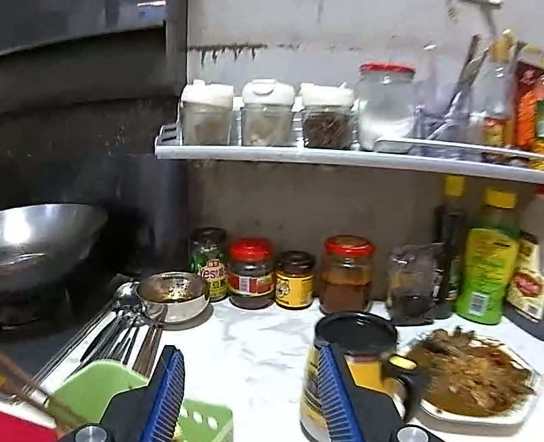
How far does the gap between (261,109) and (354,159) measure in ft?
0.508

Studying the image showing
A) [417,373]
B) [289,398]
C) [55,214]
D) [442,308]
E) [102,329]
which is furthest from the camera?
[55,214]

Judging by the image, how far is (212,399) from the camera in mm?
484

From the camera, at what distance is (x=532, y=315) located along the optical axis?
2.025 feet

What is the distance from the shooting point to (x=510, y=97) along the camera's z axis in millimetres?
566

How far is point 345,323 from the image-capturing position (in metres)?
0.422

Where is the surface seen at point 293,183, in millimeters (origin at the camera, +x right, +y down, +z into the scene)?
(37, -65, 728)

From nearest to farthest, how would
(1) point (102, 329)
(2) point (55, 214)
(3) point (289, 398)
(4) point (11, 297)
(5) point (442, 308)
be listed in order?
(3) point (289, 398), (4) point (11, 297), (1) point (102, 329), (5) point (442, 308), (2) point (55, 214)

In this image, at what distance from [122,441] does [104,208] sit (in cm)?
77.2

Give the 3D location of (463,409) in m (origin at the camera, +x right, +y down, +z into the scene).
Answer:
(0.234, 0.220, 0.423)

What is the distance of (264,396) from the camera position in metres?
0.494

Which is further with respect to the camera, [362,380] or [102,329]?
[102,329]

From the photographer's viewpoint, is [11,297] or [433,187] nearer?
[11,297]

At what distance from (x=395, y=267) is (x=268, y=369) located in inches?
10.91

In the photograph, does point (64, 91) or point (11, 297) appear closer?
point (11, 297)

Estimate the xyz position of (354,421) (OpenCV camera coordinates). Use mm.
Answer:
(19, 44, 84)

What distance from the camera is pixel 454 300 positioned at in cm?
69.6

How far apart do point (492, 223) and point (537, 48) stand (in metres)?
0.334

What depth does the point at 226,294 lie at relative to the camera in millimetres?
748

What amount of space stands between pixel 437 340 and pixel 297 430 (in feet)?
0.824

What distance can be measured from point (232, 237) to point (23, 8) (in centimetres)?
63.0

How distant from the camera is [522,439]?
38.7 centimetres

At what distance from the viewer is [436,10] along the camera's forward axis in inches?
24.11
